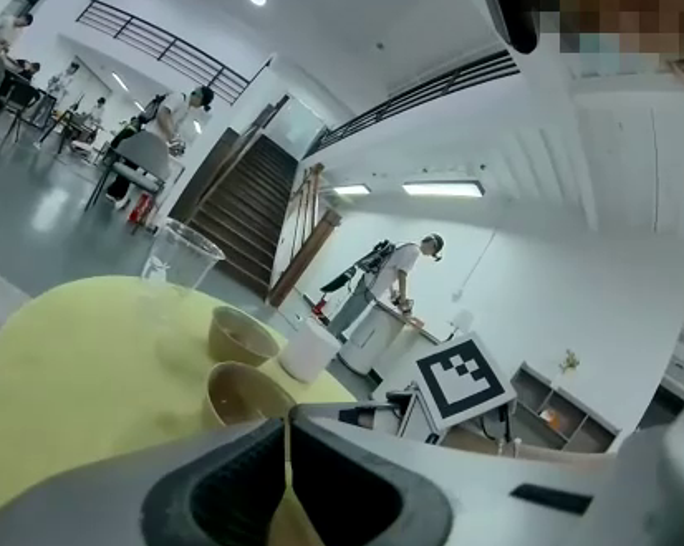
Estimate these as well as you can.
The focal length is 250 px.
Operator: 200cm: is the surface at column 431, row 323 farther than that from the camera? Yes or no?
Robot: Yes
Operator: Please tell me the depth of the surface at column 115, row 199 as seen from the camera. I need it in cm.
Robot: 188cm
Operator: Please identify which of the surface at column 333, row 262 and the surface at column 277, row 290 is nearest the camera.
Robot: The surface at column 277, row 290
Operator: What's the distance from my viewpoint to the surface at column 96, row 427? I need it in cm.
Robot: 10cm
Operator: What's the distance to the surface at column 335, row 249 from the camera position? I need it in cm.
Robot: 507cm
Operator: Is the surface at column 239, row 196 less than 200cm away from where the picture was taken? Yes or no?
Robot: No
